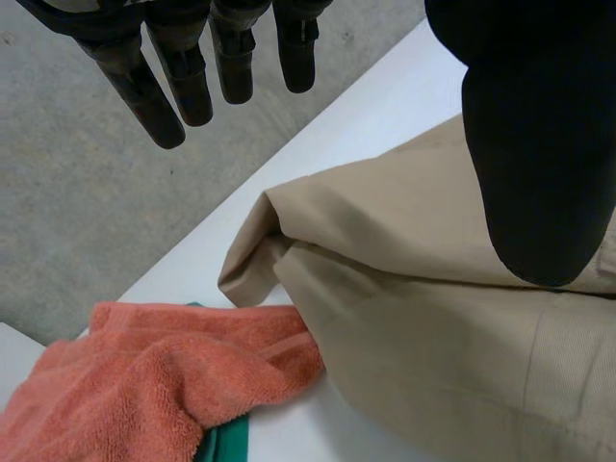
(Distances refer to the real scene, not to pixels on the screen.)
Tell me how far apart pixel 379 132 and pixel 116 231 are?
46.1 centimetres

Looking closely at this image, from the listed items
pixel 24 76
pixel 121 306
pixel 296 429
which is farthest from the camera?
pixel 24 76

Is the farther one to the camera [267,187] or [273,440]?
[267,187]

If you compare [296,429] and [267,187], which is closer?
[296,429]

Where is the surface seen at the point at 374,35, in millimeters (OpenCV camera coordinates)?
(132, -398, 750)

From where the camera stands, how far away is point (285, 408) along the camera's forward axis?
0.870 ft

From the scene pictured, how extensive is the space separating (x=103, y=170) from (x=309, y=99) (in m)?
0.39

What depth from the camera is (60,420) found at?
24.6cm

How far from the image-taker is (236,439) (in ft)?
0.88

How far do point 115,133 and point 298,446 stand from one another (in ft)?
1.82

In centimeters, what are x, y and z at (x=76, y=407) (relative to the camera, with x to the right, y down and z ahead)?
(-15.9, 11.8, 25.5)

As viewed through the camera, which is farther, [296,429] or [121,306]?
[121,306]

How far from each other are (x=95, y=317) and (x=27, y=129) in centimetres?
34.1

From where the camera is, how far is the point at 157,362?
10.08 inches

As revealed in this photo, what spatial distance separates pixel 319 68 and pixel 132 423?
66.3cm

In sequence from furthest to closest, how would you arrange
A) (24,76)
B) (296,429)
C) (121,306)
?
(24,76)
(121,306)
(296,429)

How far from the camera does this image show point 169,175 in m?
0.65

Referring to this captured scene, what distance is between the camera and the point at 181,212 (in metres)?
0.68

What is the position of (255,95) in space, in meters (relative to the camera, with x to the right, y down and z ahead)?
(-0.096, -0.250, 0.679)

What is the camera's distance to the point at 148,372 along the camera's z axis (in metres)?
0.25

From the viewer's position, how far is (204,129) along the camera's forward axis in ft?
2.14

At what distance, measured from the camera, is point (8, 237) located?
22.49 inches

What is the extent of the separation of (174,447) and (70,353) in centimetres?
18.0
